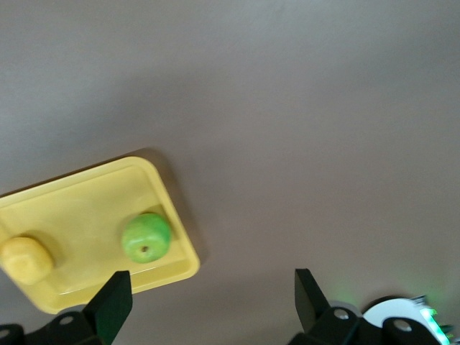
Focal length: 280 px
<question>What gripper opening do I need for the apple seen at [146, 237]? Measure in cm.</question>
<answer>8.2 centimetres.</answer>
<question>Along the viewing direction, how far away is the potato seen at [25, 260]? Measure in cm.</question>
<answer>47.9 centimetres.</answer>
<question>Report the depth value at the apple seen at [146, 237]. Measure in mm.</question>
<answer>444 millimetres.</answer>
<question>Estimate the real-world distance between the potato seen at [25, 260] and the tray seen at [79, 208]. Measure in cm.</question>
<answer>12.8 centimetres.</answer>
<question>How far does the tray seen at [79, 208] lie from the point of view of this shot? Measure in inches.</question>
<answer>19.1 inches.</answer>
